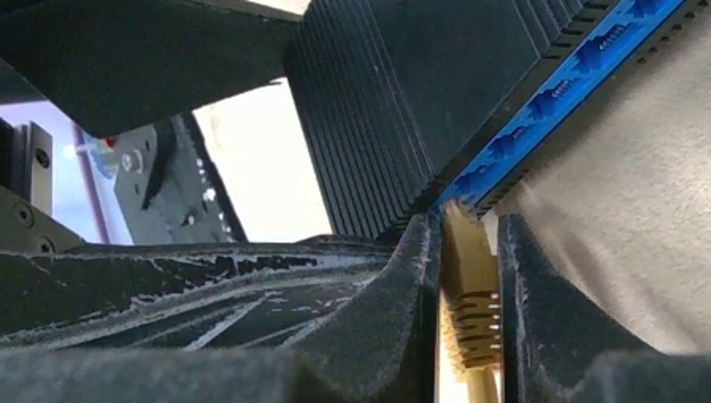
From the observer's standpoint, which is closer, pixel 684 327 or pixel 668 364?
pixel 668 364

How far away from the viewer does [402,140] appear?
0.146m

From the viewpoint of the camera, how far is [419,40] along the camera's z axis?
13.6 centimetres

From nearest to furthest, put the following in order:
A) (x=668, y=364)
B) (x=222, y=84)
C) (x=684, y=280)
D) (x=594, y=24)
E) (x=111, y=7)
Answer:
(x=668, y=364) < (x=594, y=24) < (x=684, y=280) < (x=111, y=7) < (x=222, y=84)

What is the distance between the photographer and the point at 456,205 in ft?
0.459

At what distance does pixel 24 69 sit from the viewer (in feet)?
0.600

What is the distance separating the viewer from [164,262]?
0.135m

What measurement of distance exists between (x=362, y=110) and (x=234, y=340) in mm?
56

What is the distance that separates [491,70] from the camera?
0.118m

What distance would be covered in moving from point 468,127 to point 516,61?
0.018 metres

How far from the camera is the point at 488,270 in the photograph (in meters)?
0.139

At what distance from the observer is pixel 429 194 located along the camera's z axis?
0.469 feet

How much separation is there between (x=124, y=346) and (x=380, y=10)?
0.082 m

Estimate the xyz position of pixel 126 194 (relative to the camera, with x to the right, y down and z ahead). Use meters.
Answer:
(-0.131, -0.005, 0.432)

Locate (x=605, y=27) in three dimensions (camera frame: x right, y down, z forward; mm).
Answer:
(40, -28, 104)

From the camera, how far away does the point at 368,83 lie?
15.5cm

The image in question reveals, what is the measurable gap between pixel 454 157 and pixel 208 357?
0.100 metres

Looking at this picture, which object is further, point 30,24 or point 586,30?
point 30,24

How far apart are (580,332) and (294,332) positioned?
0.088 metres

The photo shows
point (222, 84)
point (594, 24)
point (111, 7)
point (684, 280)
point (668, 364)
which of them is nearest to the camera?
point (668, 364)

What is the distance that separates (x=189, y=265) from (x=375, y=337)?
6.2cm

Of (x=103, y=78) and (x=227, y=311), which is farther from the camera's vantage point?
(x=103, y=78)

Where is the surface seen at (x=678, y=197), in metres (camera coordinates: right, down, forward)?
(0.063, 0.000, 0.128)
